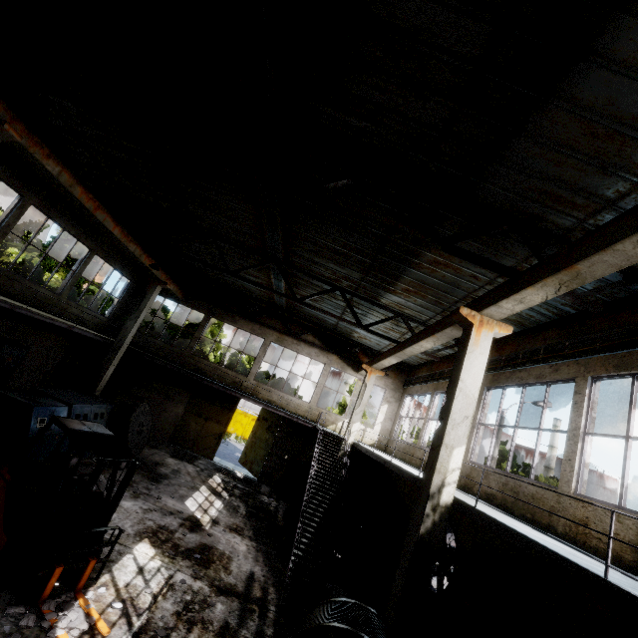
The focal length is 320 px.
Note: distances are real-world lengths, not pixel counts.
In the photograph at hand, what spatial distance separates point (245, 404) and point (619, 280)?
124 ft

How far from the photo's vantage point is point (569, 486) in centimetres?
676

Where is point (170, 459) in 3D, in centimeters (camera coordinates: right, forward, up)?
(-719, 1548, -680)

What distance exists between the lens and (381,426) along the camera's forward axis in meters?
19.2

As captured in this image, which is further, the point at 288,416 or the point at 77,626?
the point at 288,416

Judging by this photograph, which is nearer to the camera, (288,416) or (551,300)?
(551,300)

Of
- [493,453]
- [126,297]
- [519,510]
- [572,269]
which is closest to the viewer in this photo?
[572,269]

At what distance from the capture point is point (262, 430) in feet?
66.0

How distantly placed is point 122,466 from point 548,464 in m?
90.3

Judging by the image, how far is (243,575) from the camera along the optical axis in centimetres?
842

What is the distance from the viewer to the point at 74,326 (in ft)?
42.7

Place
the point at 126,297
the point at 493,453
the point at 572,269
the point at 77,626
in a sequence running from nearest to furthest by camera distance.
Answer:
the point at 572,269 → the point at 77,626 → the point at 493,453 → the point at 126,297

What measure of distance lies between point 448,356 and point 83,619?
578 inches

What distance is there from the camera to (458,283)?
378 inches

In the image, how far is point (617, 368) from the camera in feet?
22.2

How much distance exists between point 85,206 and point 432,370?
16.3 meters

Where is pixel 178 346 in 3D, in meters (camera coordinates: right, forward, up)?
(-10.15, 23.11, -1.99)

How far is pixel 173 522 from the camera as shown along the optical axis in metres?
9.62

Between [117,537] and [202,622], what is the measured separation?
7.80ft

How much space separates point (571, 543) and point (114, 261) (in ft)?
68.9

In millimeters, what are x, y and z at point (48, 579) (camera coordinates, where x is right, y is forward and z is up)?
(-4501, 5305, -4335)

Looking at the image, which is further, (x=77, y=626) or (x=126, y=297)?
(x=126, y=297)

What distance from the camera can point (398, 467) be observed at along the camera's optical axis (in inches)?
370
